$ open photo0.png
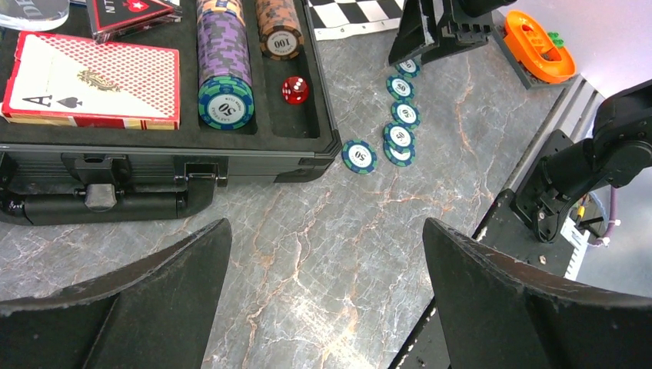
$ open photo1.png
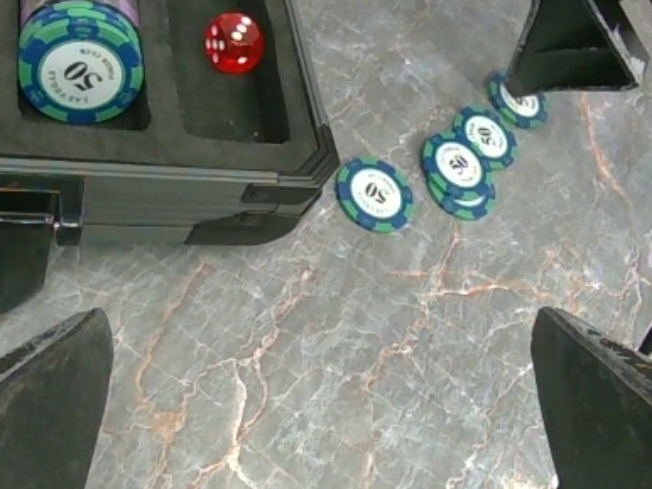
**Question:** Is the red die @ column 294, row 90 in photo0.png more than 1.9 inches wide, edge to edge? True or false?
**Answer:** false

